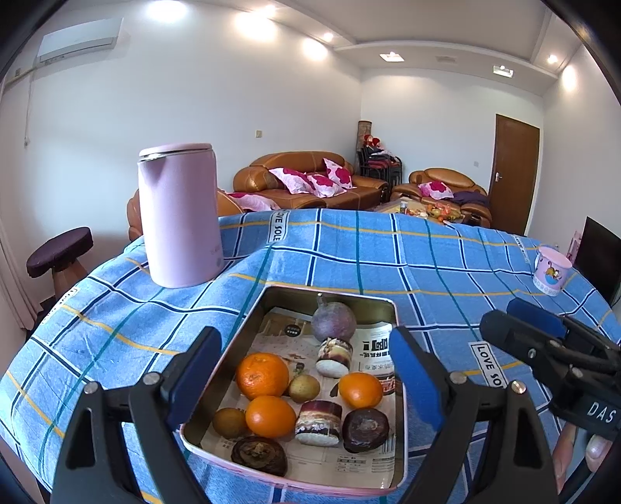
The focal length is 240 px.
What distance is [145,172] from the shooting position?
251mm

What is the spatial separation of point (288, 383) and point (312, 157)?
3.145 meters

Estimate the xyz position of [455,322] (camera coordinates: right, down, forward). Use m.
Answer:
(0.210, 0.079, 0.272)

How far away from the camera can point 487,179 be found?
9.658 feet

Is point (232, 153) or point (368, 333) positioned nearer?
point (368, 333)

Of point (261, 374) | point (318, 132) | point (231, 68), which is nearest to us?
point (261, 374)

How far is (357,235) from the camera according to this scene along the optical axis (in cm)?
44.5

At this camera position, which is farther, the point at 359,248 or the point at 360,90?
the point at 360,90

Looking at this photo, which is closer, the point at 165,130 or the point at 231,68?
the point at 165,130

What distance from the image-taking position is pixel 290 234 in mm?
446

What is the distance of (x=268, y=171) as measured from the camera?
235.1 centimetres

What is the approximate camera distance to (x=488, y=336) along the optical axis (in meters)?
0.097

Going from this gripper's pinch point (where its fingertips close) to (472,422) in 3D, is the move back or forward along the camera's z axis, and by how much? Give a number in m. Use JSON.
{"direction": "back", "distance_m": 0.086}

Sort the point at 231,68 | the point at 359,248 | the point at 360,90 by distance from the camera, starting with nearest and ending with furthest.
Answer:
the point at 359,248 < the point at 231,68 < the point at 360,90

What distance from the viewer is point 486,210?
2.611 meters

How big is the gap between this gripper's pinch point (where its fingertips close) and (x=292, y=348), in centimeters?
12.8

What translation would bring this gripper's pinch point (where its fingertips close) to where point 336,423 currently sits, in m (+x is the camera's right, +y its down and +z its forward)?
(0.024, 0.080, 0.013)

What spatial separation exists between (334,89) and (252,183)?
7.998ft

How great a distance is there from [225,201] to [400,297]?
99.7 centimetres

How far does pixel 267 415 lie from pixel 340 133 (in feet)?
13.840

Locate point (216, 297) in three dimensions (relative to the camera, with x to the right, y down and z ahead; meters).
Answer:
(-0.117, 0.043, 0.304)

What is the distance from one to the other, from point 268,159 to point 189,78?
51.84 inches

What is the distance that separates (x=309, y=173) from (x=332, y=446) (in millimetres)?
3001

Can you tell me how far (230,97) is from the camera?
198.1cm

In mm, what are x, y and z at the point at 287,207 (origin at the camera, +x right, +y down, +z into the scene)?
(-145, -508, 2028)

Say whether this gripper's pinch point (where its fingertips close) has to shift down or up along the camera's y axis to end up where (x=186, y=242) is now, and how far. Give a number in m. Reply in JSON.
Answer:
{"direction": "up", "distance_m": 0.069}

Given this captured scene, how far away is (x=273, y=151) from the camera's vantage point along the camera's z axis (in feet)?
8.859
